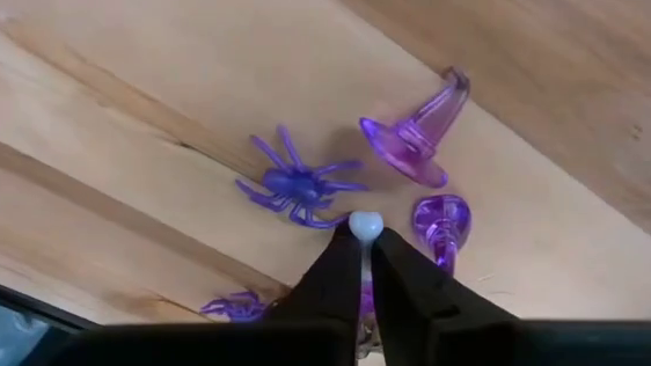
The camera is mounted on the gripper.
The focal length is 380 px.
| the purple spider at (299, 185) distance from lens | 99 mm |
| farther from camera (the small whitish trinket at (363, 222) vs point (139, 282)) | point (139, 282) |
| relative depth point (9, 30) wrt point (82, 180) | -27 mm |
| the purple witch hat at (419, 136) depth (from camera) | 83 mm |
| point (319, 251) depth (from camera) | 115 mm |
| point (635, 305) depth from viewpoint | 106 mm |
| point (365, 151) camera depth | 89 mm |
